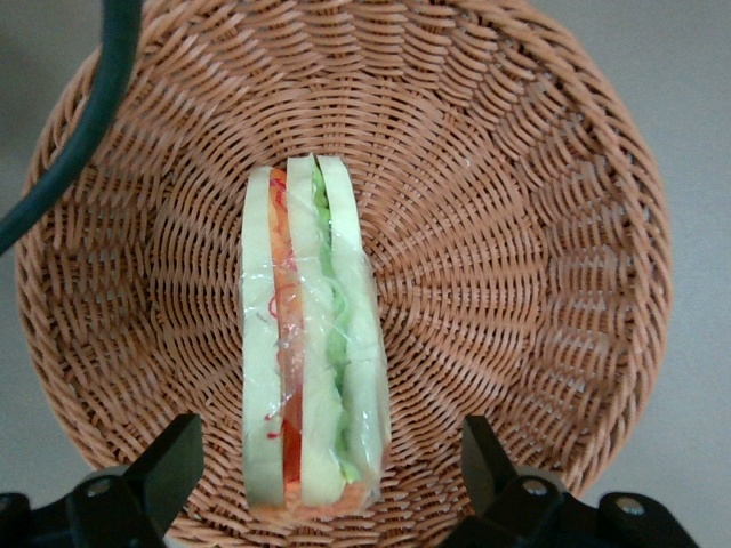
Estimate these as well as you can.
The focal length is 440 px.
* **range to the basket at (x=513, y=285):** 0.232m
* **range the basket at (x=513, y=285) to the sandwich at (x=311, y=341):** 0.126m
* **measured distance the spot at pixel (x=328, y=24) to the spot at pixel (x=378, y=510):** 0.246m
